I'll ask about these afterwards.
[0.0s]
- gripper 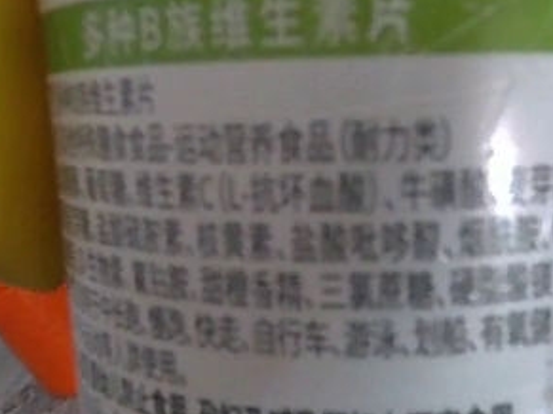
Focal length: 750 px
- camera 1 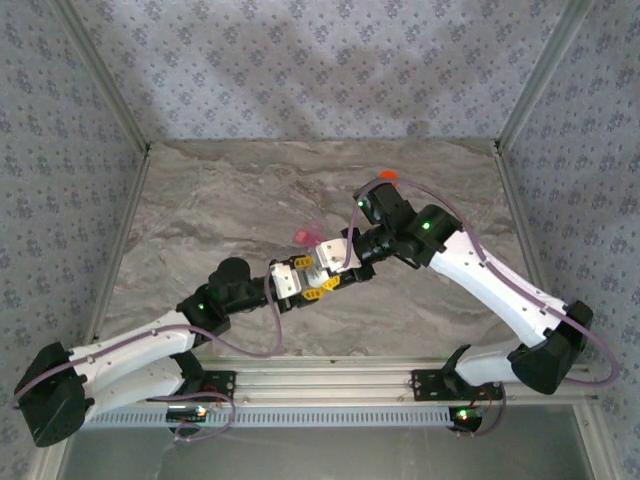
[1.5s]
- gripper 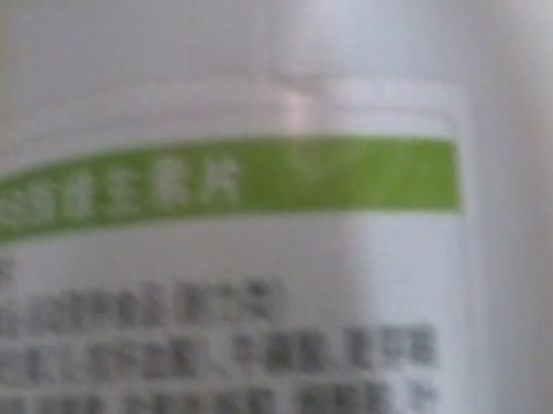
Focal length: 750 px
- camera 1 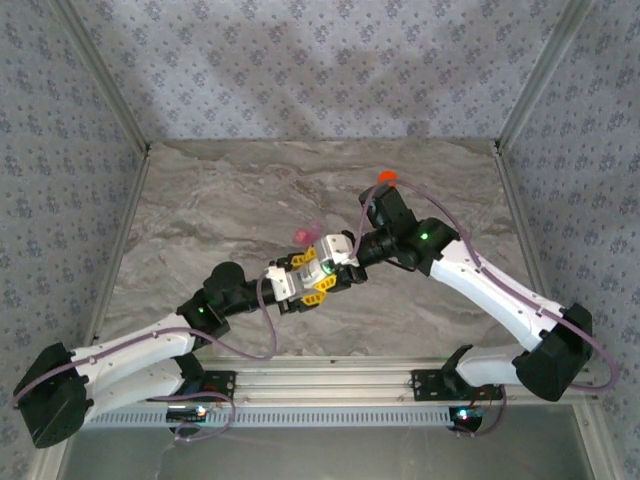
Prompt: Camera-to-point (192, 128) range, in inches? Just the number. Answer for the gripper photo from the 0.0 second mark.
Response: 1.7

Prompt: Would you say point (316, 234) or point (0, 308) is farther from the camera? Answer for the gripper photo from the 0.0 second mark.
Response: point (0, 308)

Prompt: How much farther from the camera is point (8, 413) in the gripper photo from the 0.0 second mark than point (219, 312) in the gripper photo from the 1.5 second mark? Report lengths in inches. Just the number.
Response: 17.7

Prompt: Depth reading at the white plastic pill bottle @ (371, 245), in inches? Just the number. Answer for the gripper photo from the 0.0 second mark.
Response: 1.6

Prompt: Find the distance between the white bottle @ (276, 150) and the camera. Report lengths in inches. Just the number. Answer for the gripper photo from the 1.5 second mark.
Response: 1.8

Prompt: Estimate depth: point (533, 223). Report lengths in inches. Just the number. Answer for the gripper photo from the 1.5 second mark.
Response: 1.7

